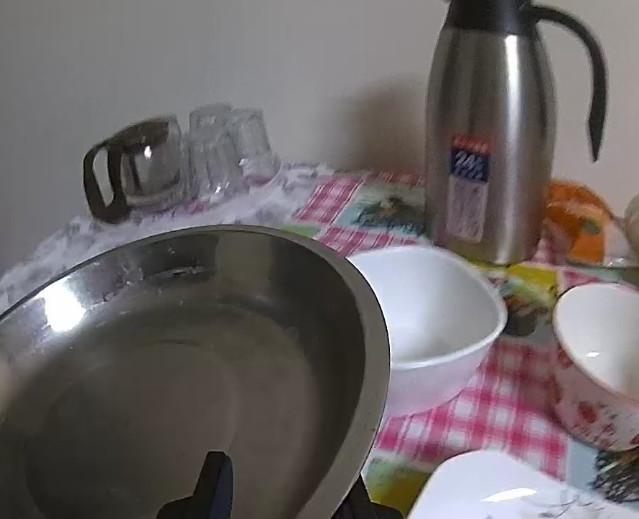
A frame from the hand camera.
spatial distance the plain white bowl at [425, 326] to the steel thermos jug at [497, 118] = 18.6 centimetres.
depth of the round steel plate at [138, 405] = 16.8 centimetres.
range to the red-flowered bowl at [619, 362] = 26.9 centimetres.
the plain white bowl at [425, 326] distance to camera = 31.8 centimetres.
distance from the red-flowered bowl at [619, 362] to the round steel plate at [138, 405] = 32.0 centimetres.
pixel [548, 242] observed depth = 43.1 centimetres.
range to the steel thermos jug at [497, 118] = 33.8 centimetres.
